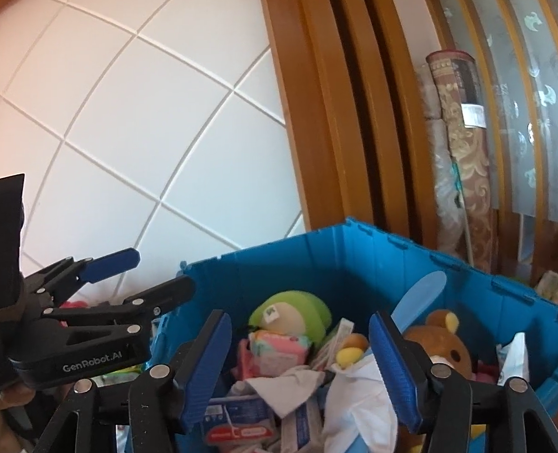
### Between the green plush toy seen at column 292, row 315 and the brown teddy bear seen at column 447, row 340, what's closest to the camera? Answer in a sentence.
Of the brown teddy bear seen at column 447, row 340 and the green plush toy seen at column 292, row 315, the one nearer the lens is the brown teddy bear.

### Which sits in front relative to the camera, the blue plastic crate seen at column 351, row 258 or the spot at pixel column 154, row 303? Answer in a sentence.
Of the blue plastic crate seen at column 351, row 258 and the spot at pixel column 154, row 303, the one in front from the camera's view is the spot at pixel column 154, row 303.

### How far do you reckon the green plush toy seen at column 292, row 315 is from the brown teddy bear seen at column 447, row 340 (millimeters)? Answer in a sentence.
The distance from the green plush toy seen at column 292, row 315 to the brown teddy bear seen at column 447, row 340 is 260 mm.

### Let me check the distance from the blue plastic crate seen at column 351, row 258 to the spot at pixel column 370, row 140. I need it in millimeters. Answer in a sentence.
The segment joining the blue plastic crate seen at column 351, row 258 and the spot at pixel column 370, row 140 has a length of 424 mm.

